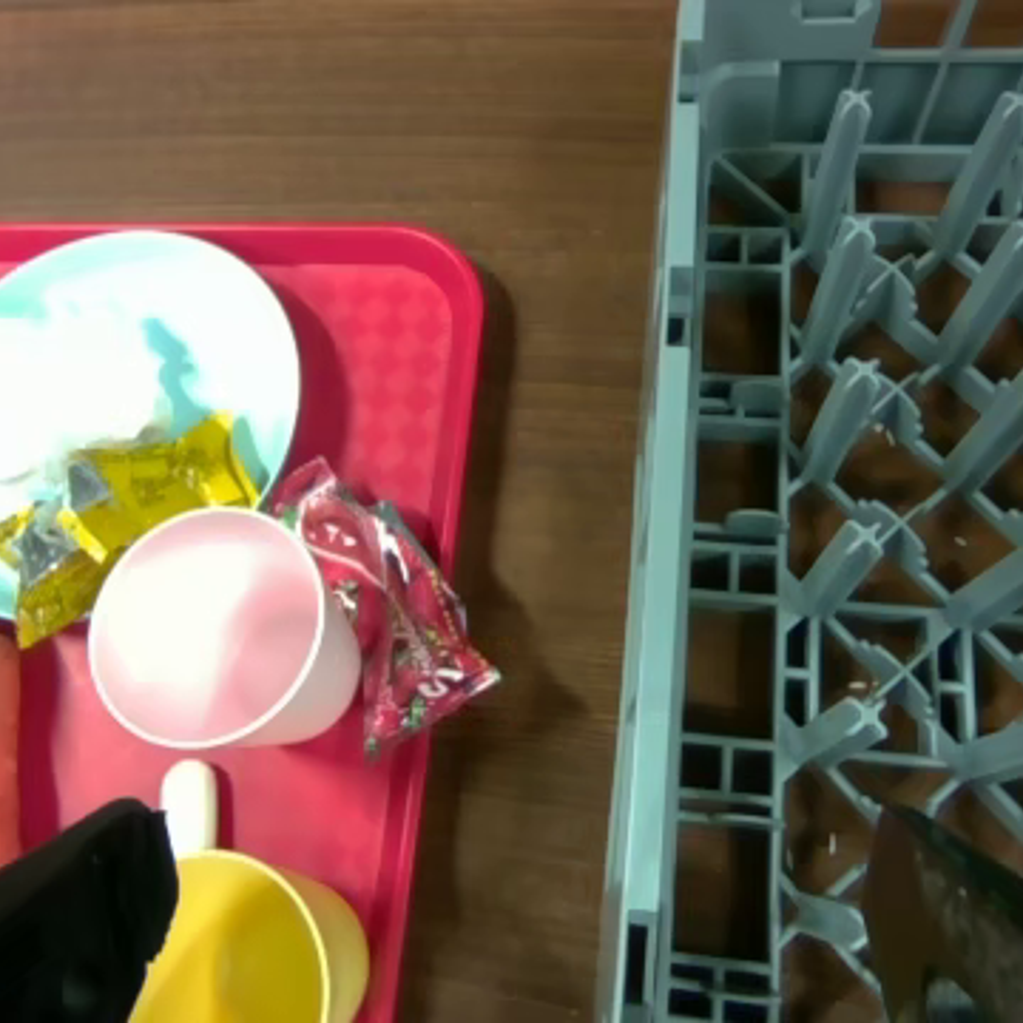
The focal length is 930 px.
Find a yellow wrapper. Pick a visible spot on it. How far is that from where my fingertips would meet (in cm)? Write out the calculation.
Where the fingertips would meet: pixel (506, 847), depth ≈ 9.5 cm
Yellow wrapper: pixel (120, 498), depth ≈ 33.7 cm
Forward = object depth − fingertip depth = 33.7 − 9.5 = 24.2 cm
Right of the fingertips ≈ -14.2 cm
Down from the fingertips ≈ -3.9 cm
Total distance = √(forward² + right² + down²) = √(24.2² + (-14.2)² + (-3.9)²) = 28.3 cm
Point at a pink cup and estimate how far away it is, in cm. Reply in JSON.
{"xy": [203, 626], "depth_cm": 33.7}
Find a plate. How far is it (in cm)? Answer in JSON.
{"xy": [240, 331], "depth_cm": 41.9}
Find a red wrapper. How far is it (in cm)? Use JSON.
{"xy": [390, 615], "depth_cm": 32.9}
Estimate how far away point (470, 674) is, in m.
0.32
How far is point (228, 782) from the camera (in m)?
0.35
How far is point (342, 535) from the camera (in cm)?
34.3
